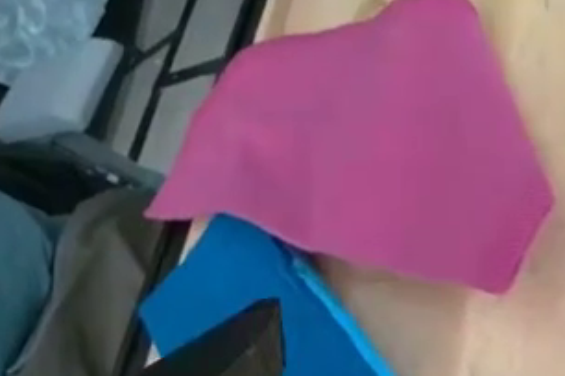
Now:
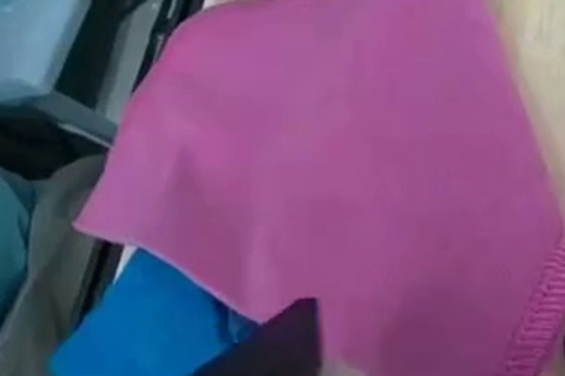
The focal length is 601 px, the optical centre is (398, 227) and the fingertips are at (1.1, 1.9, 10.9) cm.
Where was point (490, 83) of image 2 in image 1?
[487, 82]
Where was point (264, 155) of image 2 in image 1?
[318, 144]
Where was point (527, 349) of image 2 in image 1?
[516, 231]
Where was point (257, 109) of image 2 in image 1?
[309, 113]
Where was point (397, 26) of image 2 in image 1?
[419, 47]
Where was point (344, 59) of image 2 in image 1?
[379, 72]
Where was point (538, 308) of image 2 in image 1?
[522, 211]
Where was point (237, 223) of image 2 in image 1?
[294, 189]
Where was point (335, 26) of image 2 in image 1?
[371, 49]
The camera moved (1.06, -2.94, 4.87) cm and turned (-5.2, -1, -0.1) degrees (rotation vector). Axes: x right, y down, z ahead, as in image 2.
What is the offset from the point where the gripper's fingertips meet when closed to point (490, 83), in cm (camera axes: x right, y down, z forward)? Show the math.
Same point in image 1: (487, 82)
Lens distortion: small
Without the rotation = (487, 82) rotated by (5.2, 1, 0.1) degrees = (501, 22)
Parallax in y = 22 - 83 = -61 px
Pixels from centre = 22 - 227 = -205 px
Depth = (focal length × move down - pixels from centre × move ahead) / parallax = (601 × (-2.94) - (-205) × 4.87) / (-61) = (-1766.94 - (-998.35)) / (-61) = -768.59 / (-61) = 12.6 cm
Right of the camera = (x - centre x) × depth / focal length = (490 - 398) × 12.6 / 601 = 1.9 cm
Down from the camera = (y - centre y) × depth / focal length = (83 - 227) × 12.6 / 601 = -3.0 cm
Offset = (right, down, depth) - fingertips = (1.9, -3.0, 12.6) - (1.1, 1.9, 10.9) = (0.8, -4.9, 1.7) cm
Between the fingers? no
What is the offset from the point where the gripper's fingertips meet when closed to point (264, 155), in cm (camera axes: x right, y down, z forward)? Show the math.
Same point in image 1: (318, 144)
Lens distortion: small
Without the rotation = (318, 144) rotated by (5.2, 1, 0.1) degrees = (328, 88)
Parallax in y = 88 - 155 = -67 px
Pixels from centre = 88 - 227 = -139 px
Depth = (focal length × move down - pixels from centre × move ahead) / parallax = (601 × (-2.94) - (-139) × 4.87) / (-67) = (-1766.94 - (-676.93)) / (-67) = -1090.01 / (-67) = 16.3 cm
Right of the camera = (x - centre x) × depth / focal length = (264 - 398) × 16.3 / 601 = -3.6 cm
Down from the camera = (y - centre y) × depth / focal length = (155 - 227) × 16.3 / 601 = -2.0 cm
Offset = (right, down, depth) - fingertips = (-3.6, -2.0, 16.3) - (1.1, 1.9, 10.9) = (-4.7, -3.9, 5.4) cm
Between the fingers? no
